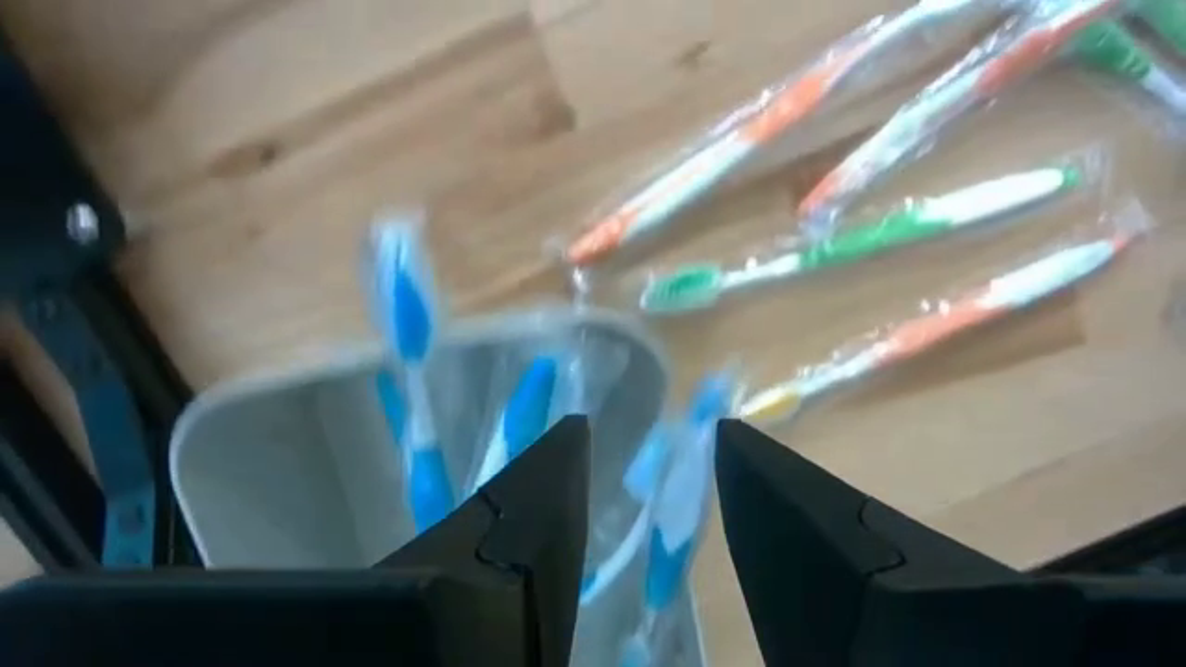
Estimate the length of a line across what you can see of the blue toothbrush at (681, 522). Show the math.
Actual span ≈ 1.5 cm
Edges: (655, 517), (702, 527)
Span in pixels = sqrt((702 - 655)^2 + (527 - 517)^2) = 48 px
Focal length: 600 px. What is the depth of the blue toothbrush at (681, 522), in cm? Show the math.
Distance from the camera = focal length * actual span / span in pixels = 600 * 1.5 / 48 = 18.8 cm
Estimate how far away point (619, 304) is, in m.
0.24
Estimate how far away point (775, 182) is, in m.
0.23
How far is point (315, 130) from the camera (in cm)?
21.4
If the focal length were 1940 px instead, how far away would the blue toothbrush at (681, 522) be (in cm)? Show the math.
Distance from the camera = focal length * actual span / span in pixels = 1940 * 1.5 / 48 = 60.6 cm
